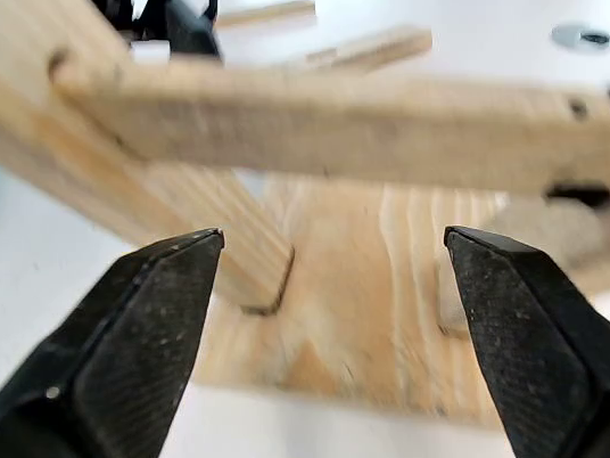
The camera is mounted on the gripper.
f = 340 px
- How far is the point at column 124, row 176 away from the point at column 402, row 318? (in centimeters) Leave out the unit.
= 13.9
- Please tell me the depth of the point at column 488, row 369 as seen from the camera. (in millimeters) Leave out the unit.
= 73
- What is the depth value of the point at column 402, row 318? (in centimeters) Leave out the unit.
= 17.4
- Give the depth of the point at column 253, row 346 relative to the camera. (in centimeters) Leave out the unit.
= 18.0
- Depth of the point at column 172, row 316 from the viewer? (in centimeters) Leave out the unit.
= 7.5
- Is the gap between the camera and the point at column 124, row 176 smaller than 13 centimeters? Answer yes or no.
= yes
